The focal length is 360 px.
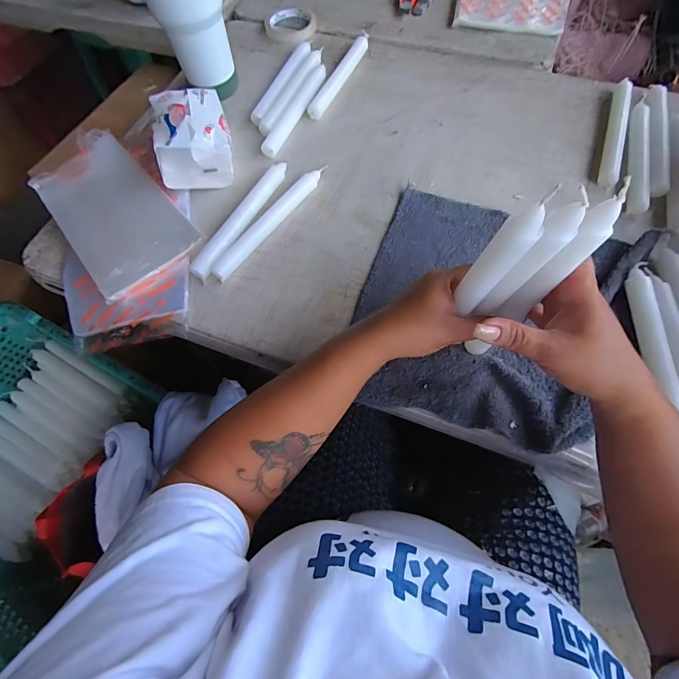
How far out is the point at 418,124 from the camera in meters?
0.54

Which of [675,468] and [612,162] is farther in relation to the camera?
[612,162]

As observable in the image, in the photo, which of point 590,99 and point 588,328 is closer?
point 588,328

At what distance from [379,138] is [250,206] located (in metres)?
0.22

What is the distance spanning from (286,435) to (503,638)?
0.19 m

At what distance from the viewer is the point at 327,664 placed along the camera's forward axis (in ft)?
0.58

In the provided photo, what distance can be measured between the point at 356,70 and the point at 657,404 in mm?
627

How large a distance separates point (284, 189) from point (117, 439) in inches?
15.73

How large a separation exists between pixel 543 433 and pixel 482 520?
0.552 feet

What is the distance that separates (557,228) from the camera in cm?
21.9

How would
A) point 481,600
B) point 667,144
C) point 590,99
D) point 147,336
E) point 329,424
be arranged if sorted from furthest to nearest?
1. point 590,99
2. point 667,144
3. point 147,336
4. point 329,424
5. point 481,600

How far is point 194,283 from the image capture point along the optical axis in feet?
1.44

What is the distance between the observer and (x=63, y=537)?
51.0 centimetres

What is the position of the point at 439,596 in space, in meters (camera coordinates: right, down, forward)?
(0.064, 0.164, 0.232)

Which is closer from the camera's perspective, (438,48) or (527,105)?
(527,105)

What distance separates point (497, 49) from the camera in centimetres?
60.6

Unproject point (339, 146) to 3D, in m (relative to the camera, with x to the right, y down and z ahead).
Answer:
(0.000, -0.280, 0.527)

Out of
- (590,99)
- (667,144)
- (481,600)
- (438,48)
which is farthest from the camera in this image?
(438,48)

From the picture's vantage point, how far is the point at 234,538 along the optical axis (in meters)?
0.26

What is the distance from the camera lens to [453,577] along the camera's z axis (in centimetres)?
24.3

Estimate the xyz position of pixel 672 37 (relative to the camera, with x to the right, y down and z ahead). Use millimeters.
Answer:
(768, -695, 837)

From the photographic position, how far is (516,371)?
0.37 m

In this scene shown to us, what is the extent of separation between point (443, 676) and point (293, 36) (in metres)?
0.87
